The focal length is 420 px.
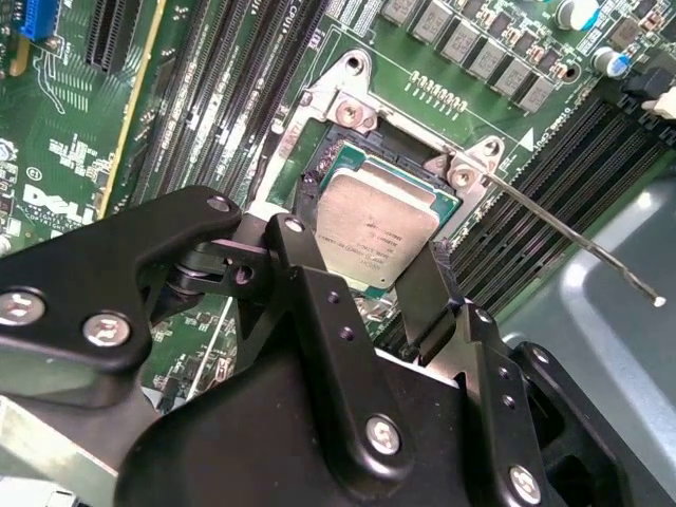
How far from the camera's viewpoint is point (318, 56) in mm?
128

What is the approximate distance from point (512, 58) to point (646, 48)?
42mm

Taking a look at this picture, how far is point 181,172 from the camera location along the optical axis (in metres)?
0.147

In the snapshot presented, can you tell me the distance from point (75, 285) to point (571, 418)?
10.8cm

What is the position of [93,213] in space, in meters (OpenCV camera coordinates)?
(-0.093, -0.014, 0.159)

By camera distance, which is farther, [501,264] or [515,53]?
[501,264]

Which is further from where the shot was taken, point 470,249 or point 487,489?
point 470,249

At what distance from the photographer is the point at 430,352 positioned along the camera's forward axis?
128mm

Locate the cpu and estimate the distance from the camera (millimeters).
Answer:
(380,211), 144 millimeters

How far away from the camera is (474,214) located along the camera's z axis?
16.2 centimetres

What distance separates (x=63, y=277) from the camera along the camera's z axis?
0.067 meters

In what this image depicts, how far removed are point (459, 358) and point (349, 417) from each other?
5.3 cm

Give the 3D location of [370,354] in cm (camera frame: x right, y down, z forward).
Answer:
(0.6, 1.9, 7.8)

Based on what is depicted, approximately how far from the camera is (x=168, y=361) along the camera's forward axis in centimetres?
20.8

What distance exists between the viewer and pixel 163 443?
5.5cm

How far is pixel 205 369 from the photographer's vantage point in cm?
21.0

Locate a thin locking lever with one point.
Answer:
[560,226]

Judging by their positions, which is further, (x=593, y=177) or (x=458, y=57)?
(x=593, y=177)

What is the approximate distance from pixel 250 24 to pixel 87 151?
7.3 centimetres
